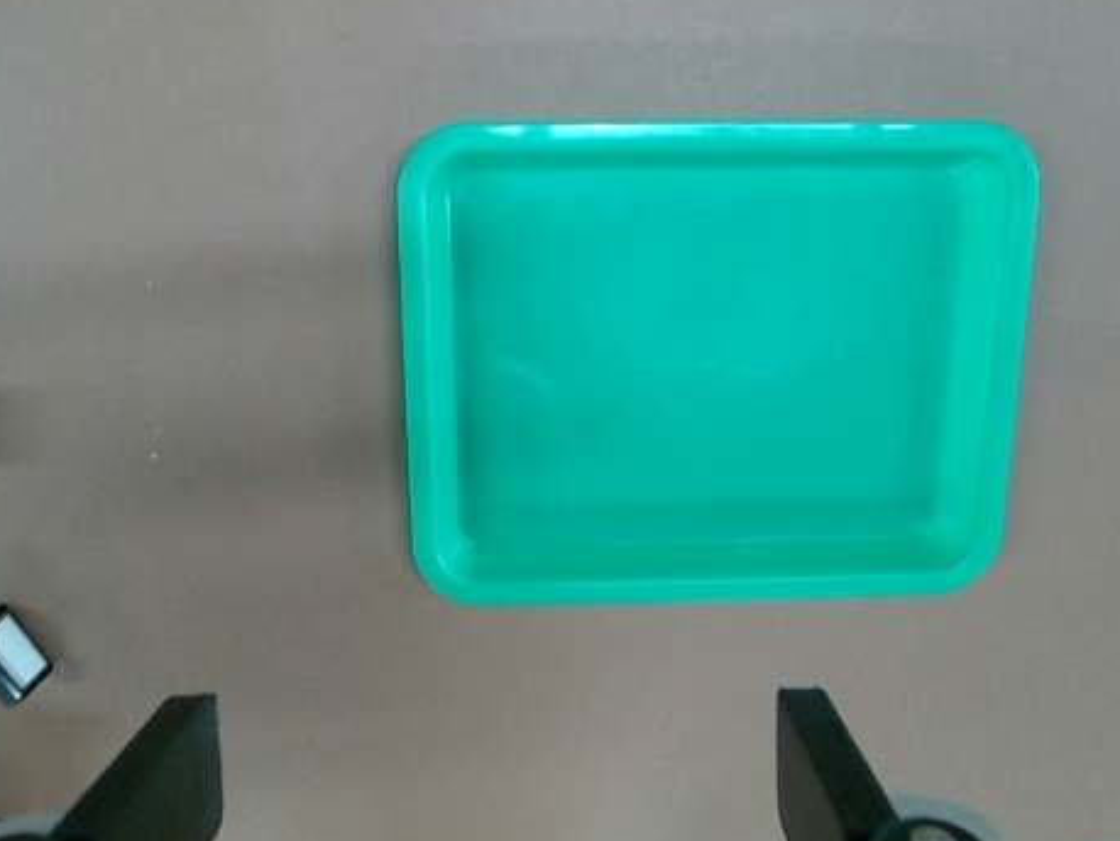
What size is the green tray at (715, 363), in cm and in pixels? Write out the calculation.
Physical size ≈ 33.9 cm
Edges: (402, 364), (1023, 364)
Size in the image = 1023 - 402 = 621 px
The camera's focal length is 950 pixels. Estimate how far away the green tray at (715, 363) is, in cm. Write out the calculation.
Depth = focal length × physical size / size in the image = 950 × 33.9 / 621 = 51.9 cm
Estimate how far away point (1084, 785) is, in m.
0.604
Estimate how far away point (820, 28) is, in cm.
49.2
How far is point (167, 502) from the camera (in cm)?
54.0
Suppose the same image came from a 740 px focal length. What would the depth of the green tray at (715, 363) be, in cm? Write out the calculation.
Depth = focal length × physical size / size in the image = 740 × 33.9 / 621 = 40.4 cm
